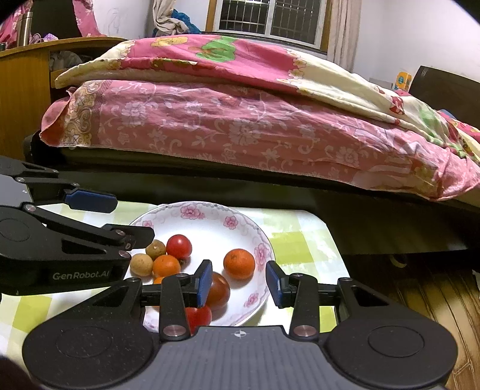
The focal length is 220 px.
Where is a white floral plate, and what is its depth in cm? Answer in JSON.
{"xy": [210, 217], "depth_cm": 29.3}
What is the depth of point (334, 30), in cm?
175.7
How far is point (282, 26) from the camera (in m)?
2.07
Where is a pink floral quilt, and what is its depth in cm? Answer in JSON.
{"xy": [240, 120], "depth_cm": 28.1}
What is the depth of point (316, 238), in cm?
30.7
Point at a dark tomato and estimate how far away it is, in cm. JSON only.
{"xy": [220, 289], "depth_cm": 19.1}
